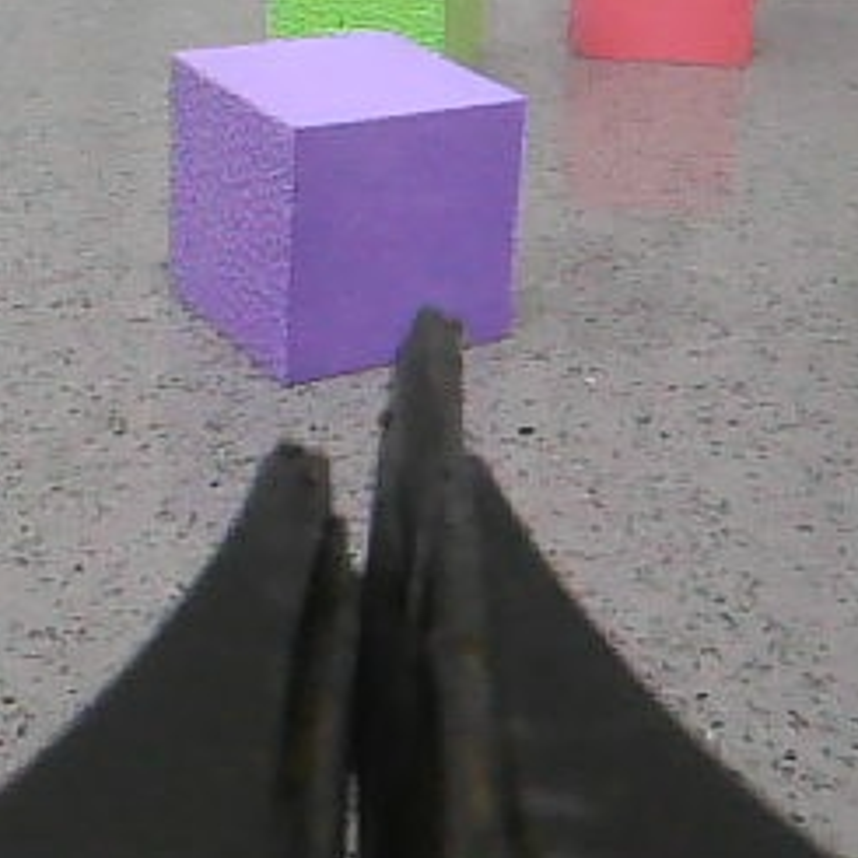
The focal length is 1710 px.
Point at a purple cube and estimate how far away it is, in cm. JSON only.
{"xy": [344, 166], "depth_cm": 35.9}
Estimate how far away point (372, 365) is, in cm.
38.0
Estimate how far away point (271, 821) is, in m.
0.069
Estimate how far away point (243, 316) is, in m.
0.382
